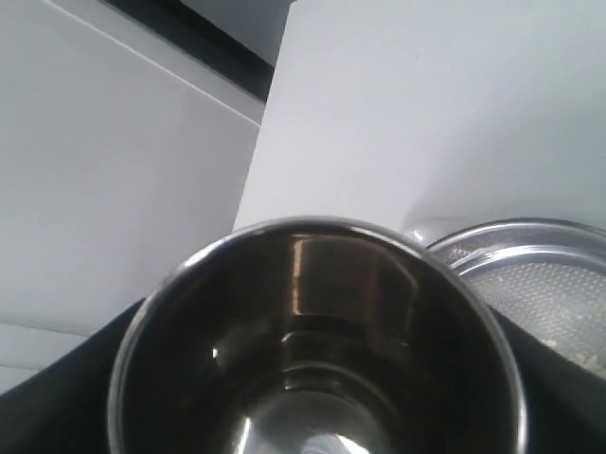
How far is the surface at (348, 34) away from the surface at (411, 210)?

About 24.8 centimeters, straight-line.

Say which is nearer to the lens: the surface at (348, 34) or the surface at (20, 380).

The closer one is the surface at (348, 34).

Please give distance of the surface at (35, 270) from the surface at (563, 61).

82.1 centimeters

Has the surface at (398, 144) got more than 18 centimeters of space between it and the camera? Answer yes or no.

yes

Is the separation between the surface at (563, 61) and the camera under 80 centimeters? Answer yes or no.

yes

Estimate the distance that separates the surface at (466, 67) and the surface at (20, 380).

About 82.6 centimeters, straight-line.

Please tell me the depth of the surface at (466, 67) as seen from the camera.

The camera is 39.7 centimeters from the surface at (466, 67).

